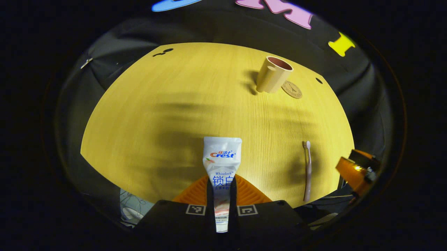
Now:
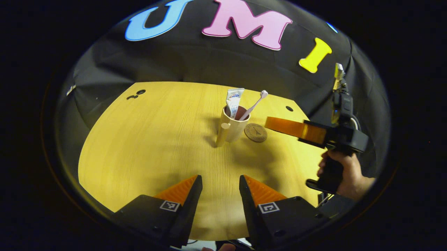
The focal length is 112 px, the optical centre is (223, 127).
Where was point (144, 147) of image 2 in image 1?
[174, 92]
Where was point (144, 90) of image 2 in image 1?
[172, 49]
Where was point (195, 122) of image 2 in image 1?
[231, 72]
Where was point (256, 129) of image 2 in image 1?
[292, 86]
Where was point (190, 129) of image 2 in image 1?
[226, 77]
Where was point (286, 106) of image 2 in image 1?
[316, 78]
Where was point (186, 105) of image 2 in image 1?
[219, 59]
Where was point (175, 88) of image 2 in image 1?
[206, 47]
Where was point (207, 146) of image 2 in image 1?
[246, 92]
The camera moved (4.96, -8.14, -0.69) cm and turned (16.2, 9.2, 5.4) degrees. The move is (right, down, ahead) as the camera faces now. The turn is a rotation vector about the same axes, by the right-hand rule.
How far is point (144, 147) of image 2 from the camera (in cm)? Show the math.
In image 1: (174, 92)
Lens distortion: too large to triangulate
Estimated depth ≈ 25.4 cm
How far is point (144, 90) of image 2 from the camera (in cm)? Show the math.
In image 1: (172, 49)
Lens distortion: too large to triangulate
Estimated depth ≈ 45.0 cm
